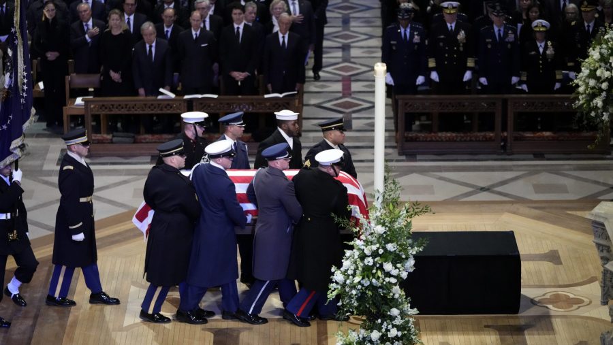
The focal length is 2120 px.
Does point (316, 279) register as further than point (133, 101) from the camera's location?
No

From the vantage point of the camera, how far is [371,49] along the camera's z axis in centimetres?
3459

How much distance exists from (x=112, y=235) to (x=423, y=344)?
18.4 ft

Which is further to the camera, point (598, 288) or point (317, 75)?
point (317, 75)

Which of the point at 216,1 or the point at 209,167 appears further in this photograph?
the point at 216,1

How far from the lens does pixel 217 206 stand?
54.4 feet

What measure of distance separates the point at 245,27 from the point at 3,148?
9570 millimetres

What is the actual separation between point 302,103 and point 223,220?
11.2m

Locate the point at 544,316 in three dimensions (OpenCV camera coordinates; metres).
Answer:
(1.92, 1.16, 17.12)

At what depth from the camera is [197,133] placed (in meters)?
18.8

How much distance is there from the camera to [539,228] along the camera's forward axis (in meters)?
20.6

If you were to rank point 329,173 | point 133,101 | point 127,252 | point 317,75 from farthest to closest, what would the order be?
point 317,75 > point 133,101 > point 127,252 > point 329,173

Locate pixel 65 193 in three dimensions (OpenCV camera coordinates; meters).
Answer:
(-1.92, 0.17, 16.89)

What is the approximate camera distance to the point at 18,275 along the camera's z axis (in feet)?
58.2

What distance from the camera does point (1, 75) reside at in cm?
1861

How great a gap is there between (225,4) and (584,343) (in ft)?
44.8

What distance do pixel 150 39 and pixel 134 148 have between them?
1.42 meters

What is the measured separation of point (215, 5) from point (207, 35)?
8.77 feet

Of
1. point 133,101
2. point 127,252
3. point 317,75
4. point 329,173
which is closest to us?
point 329,173

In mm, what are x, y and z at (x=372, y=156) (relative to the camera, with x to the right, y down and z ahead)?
(820, -202, 26156)

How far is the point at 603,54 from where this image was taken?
1847 centimetres

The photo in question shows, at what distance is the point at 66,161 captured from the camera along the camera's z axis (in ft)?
55.9

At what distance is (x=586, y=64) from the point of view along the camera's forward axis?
18.8m
